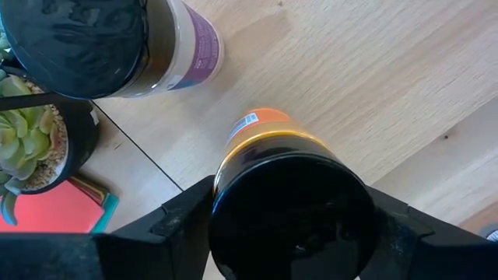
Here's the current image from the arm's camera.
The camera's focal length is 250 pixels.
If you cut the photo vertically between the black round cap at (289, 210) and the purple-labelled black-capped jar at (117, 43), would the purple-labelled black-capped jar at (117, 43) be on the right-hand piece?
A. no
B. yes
A.
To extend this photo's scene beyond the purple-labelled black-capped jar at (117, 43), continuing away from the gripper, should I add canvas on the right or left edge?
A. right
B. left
B.
